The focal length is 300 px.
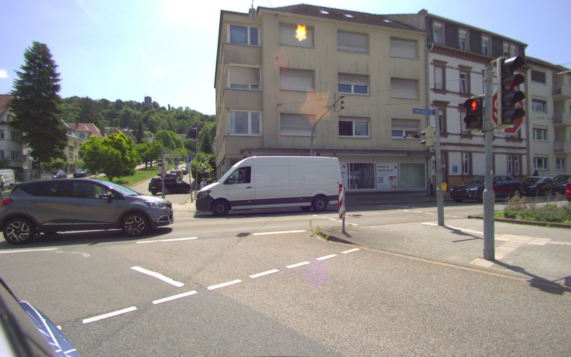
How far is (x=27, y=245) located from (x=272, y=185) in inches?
324

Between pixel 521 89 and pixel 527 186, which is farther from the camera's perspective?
pixel 527 186

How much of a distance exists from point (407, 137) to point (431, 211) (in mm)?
11013

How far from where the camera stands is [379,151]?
19.7 metres

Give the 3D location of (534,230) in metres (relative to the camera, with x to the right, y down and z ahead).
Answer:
(6.41, 1.30, 7.49)

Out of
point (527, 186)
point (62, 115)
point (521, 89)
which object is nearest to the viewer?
point (521, 89)

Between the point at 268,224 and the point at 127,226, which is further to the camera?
the point at 268,224

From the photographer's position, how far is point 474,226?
26.6 ft

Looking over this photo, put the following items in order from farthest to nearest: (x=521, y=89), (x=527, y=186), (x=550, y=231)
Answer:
(x=527, y=186) → (x=550, y=231) → (x=521, y=89)

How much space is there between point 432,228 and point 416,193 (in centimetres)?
1529

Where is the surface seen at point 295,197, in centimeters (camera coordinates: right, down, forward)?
(64, 88, 1311)

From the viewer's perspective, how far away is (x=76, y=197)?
738cm

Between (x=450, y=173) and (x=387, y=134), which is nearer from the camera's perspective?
(x=387, y=134)

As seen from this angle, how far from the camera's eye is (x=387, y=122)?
21576mm

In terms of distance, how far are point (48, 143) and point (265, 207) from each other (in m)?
52.0

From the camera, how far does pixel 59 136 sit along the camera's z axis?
4995cm

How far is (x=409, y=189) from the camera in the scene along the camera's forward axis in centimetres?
2173

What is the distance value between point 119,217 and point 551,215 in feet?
38.8

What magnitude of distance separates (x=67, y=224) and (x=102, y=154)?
102 ft

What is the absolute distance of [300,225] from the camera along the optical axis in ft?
30.7

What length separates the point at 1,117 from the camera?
45566mm

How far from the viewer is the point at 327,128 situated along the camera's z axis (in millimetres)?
20391

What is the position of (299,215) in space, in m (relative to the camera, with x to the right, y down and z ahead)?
(0.75, 1.51, 12.20)
